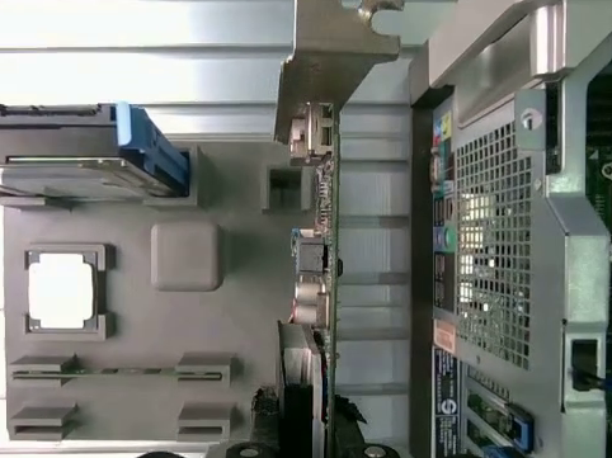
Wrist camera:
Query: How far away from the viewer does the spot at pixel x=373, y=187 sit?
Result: Maybe 35.9 cm.
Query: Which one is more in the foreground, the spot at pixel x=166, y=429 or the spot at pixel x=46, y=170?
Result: Looks like the spot at pixel x=46, y=170.
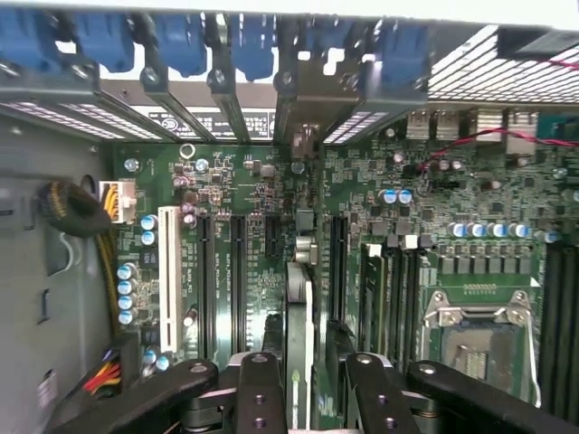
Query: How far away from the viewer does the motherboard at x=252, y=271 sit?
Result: Maybe 22.2 cm.
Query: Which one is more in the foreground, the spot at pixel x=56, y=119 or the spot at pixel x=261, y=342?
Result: Looks like the spot at pixel x=56, y=119.
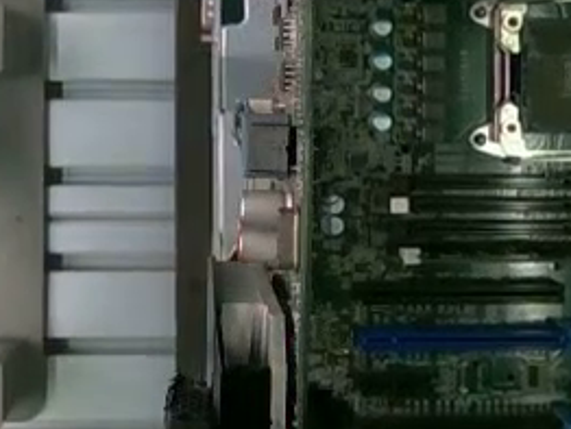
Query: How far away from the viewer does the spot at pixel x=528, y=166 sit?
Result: Maybe 38.9 cm.
